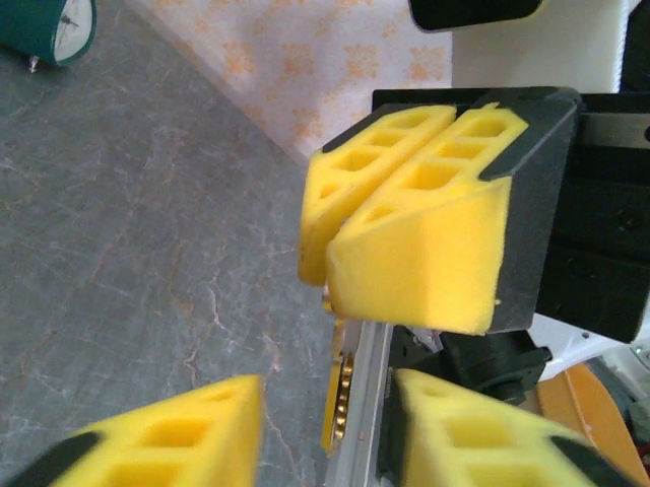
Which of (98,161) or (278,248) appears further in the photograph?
(278,248)

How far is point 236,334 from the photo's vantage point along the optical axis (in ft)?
1.103

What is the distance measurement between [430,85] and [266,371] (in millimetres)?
455

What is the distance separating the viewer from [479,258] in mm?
78

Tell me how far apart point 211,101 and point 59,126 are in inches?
9.31

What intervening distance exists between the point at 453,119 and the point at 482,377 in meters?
0.294

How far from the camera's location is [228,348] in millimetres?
322

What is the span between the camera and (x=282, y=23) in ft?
1.880

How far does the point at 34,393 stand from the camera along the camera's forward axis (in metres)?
0.217

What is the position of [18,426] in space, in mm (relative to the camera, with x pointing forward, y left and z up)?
(205, 156, -94)

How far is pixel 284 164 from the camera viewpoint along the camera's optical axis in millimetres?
577

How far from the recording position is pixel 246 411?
0.082 metres

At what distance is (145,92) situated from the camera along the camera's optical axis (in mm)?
453

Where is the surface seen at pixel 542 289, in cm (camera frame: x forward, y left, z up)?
(12.3, -6.9, -1.4)

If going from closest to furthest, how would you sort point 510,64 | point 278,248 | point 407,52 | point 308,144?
point 510,64 → point 278,248 → point 407,52 → point 308,144

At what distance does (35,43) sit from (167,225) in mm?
184

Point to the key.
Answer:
(340, 386)

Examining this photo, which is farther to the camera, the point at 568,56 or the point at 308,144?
the point at 308,144
